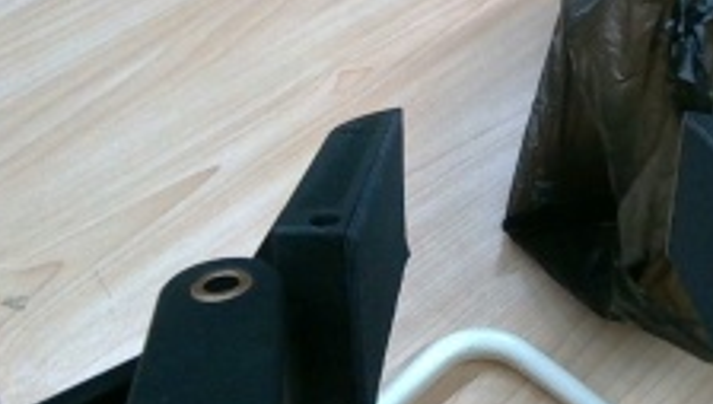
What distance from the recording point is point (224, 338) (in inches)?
2.66

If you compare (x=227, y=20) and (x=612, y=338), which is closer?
(x=612, y=338)

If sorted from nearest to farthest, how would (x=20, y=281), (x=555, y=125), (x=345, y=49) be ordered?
(x=555, y=125) < (x=20, y=281) < (x=345, y=49)

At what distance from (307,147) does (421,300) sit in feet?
0.298

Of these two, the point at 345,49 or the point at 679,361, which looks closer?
the point at 679,361

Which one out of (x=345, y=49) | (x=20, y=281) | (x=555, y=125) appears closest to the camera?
(x=555, y=125)

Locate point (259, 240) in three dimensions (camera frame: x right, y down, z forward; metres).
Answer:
(-0.039, 0.015, 0.300)

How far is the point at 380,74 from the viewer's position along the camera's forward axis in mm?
334

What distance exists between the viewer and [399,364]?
264 millimetres

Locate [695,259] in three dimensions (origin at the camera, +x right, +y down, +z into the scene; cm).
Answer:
(4.8, 0.8, 9.2)

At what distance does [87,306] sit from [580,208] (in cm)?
19.8

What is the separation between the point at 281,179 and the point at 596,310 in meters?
0.146

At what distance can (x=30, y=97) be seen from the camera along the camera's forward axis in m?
0.361

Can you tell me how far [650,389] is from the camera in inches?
9.51

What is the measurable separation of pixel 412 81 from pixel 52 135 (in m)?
0.169

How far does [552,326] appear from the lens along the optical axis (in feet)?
0.853

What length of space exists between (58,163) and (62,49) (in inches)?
2.84

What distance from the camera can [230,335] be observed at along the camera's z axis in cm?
6.8

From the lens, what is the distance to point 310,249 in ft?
0.254

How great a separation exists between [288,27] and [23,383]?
0.193 metres

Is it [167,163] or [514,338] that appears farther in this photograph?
[167,163]

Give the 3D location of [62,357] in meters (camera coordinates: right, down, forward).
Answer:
(-0.109, 0.058, 0.290)

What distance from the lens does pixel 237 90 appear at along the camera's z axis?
343mm
